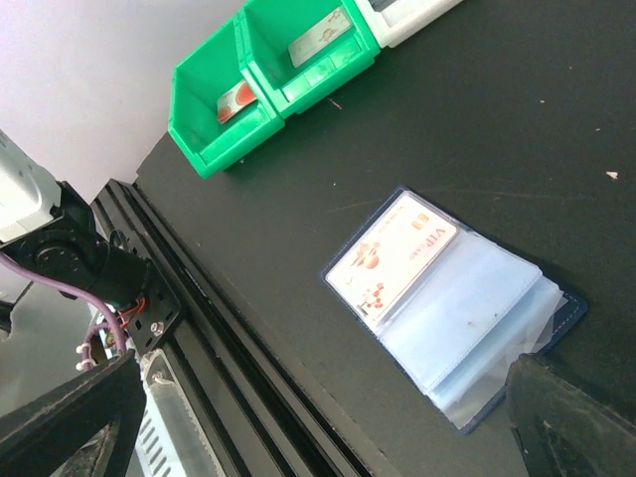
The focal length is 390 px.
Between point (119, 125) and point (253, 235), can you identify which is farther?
point (119, 125)

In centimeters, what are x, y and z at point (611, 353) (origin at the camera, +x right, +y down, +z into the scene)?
(15.4, 5.9, 19.9)

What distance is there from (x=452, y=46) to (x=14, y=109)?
618 mm

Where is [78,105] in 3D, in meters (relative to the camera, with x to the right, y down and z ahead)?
(-0.380, -0.215, 0.619)

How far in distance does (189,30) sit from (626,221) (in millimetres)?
685

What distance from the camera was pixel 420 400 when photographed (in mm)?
241

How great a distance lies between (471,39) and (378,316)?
26.9 cm

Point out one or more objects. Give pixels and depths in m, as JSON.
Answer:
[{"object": "red-orange card", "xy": [236, 99], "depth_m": 0.534}, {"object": "pale card", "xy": [318, 38], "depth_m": 0.494}]

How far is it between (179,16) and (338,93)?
1.291 ft

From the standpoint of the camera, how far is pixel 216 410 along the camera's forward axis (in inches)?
12.96

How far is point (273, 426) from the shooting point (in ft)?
0.949

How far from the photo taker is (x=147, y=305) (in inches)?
16.95

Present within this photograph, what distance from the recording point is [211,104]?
0.553m

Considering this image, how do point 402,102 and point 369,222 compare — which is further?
point 402,102

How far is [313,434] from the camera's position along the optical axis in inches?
10.89

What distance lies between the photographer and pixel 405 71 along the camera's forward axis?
1.254ft

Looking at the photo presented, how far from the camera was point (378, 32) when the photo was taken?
37.1 cm
